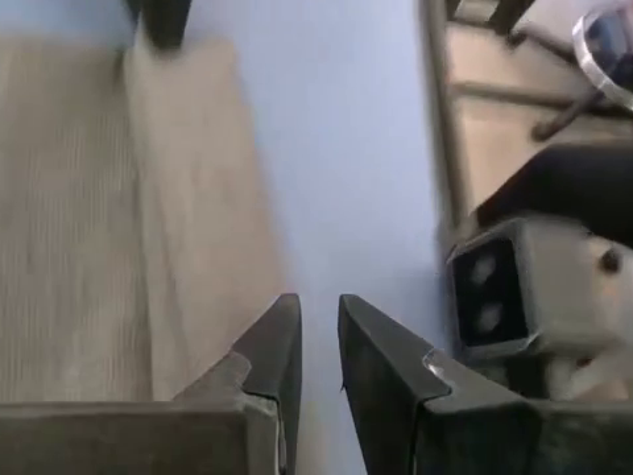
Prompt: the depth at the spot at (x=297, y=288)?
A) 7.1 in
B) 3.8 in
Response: A)

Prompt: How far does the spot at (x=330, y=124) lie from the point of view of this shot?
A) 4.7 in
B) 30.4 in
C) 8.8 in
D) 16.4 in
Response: C)

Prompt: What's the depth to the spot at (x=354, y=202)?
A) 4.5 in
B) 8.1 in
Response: B)

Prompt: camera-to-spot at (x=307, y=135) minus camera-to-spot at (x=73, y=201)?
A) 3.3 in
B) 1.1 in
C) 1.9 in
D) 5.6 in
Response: C)

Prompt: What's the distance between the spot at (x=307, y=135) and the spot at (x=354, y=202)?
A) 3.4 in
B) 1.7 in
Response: B)

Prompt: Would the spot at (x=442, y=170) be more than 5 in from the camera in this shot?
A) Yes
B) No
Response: A)

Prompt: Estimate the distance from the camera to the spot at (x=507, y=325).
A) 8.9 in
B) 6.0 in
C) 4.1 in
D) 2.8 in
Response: B)

